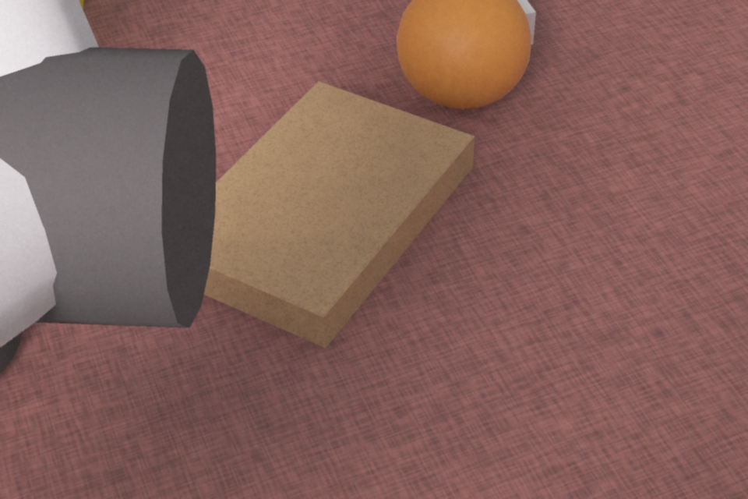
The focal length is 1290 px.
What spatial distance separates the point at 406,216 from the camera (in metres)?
0.605

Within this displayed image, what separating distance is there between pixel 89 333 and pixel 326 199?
12.6cm

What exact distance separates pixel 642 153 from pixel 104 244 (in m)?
0.444

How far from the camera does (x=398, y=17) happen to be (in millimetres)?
760

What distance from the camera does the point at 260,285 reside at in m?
0.573

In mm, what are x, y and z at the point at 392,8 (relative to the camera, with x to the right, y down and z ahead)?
(11, -143, 766)

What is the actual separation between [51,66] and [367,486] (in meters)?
0.284

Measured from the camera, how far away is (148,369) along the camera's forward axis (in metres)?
0.568

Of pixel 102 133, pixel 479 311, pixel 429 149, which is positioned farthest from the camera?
pixel 429 149

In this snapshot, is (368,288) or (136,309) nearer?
(136,309)

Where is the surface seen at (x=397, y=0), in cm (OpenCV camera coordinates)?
(1.4, -14.9, 77.3)

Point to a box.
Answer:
(328,208)

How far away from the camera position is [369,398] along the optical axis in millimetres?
555

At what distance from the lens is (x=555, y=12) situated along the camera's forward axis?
76.1 centimetres

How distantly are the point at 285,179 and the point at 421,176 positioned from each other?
2.60 inches

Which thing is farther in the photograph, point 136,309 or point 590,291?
point 590,291

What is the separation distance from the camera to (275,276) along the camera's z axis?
1.895 ft

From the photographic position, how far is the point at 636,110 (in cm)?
69.4
